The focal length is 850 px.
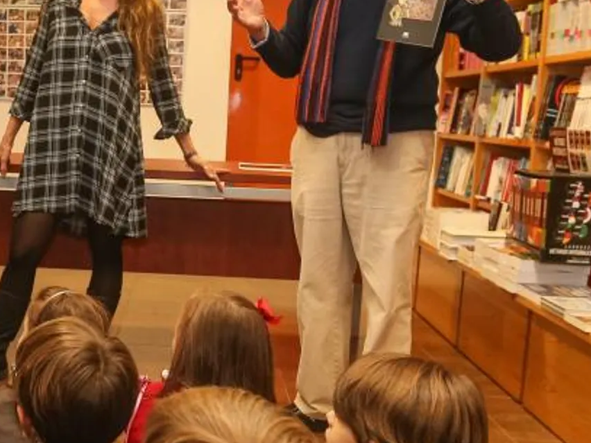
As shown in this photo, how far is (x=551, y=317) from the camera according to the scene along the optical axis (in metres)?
2.79

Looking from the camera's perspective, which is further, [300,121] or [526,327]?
[526,327]

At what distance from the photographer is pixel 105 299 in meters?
2.63

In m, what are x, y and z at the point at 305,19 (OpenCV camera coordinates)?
(0.03, -0.59, 2.48)

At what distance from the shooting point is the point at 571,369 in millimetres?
2756

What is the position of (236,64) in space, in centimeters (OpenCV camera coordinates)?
(-37, -99, 533)

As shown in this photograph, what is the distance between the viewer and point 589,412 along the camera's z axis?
265cm

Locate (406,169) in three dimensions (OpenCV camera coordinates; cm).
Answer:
(29, -14, 233)

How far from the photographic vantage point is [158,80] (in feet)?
8.99

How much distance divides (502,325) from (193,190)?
47.9 inches

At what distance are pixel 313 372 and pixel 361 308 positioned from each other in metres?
1.32

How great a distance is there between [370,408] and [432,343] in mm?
2734

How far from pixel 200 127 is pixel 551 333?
2846mm

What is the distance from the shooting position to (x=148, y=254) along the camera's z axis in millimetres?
3538

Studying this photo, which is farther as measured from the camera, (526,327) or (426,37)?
(526,327)

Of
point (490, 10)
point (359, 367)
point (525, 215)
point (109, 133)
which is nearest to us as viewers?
point (359, 367)

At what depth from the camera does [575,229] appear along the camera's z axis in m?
2.95

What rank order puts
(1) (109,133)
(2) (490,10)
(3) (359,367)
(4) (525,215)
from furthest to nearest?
(4) (525,215) > (1) (109,133) > (2) (490,10) > (3) (359,367)

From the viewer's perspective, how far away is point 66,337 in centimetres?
124

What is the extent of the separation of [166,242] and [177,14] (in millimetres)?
2007

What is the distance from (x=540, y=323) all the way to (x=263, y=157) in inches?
111

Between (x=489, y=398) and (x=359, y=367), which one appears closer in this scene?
(x=359, y=367)

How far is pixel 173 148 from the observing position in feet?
17.4
